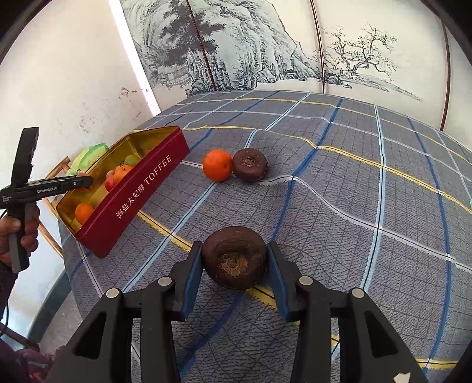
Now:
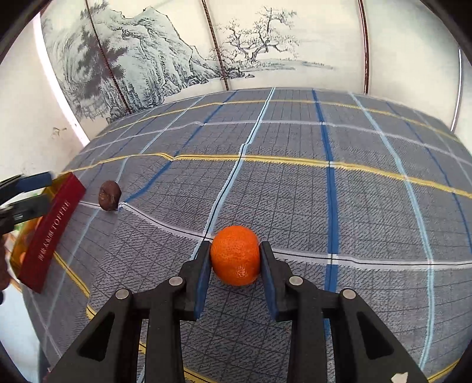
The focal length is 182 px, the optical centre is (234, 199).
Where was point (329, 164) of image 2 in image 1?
[438, 191]
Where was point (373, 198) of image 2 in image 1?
[461, 222]
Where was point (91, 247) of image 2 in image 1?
[223, 214]
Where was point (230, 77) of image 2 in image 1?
[329, 82]
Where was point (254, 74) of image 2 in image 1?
[352, 85]
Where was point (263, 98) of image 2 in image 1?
[372, 114]
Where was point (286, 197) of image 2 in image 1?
[421, 208]
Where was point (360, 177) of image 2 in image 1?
[454, 206]
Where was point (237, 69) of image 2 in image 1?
[336, 76]
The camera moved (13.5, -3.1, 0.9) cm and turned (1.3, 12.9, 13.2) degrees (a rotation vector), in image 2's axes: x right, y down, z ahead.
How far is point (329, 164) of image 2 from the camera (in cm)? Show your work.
In image 1: (438, 191)
Lens distortion: too large to triangulate
Estimated depth ≈ 17.9 cm
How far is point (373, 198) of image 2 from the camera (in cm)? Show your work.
In image 1: (461, 222)
Lens distortion: too large to triangulate
Estimated depth ≈ 13.8 cm
